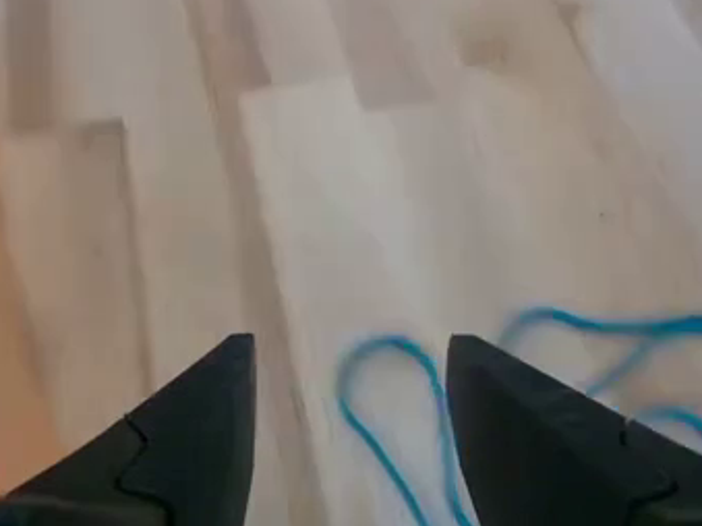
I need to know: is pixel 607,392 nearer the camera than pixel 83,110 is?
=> yes
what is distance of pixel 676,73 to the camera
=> about 10.1 inches
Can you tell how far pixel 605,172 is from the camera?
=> about 9.3 inches
